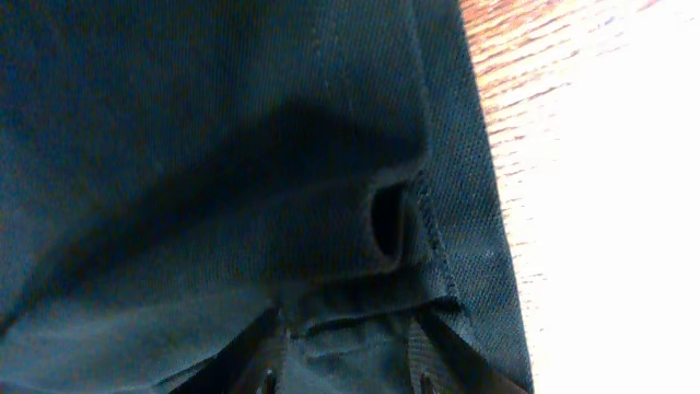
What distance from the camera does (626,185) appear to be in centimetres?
7.2

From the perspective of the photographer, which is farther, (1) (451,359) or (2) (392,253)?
(2) (392,253)

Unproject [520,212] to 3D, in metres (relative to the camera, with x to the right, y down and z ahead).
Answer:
(0.039, 0.004, 0.080)

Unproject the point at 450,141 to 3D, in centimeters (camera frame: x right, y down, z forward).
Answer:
(2.3, -1.2, 7.8)

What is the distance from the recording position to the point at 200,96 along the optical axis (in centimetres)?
8.7

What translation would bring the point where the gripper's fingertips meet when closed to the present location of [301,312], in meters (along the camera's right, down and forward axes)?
(-0.013, -0.002, 0.004)

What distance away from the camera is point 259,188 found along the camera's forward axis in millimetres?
93

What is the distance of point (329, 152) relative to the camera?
0.09 meters

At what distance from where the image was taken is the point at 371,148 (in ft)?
0.27

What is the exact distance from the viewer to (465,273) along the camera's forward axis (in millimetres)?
87

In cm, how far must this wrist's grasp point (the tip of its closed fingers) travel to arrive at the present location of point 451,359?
3.7

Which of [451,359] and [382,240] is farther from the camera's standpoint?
[382,240]

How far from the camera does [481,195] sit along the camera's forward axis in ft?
0.26

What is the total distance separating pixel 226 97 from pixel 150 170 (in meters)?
0.03

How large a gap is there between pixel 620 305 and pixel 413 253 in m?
0.05

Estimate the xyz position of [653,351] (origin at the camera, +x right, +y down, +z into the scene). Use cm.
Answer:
(7.4, 3.8, 8.5)

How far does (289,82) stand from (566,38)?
0.183 feet

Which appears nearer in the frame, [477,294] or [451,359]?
[451,359]

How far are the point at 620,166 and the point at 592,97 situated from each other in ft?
0.05

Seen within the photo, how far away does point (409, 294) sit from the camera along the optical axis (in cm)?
9.1

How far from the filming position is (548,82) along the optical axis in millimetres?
68

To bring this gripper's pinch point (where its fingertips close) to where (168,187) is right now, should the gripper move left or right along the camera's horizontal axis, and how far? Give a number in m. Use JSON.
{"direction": "left", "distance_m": 0.050}

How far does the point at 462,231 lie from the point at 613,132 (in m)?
0.04
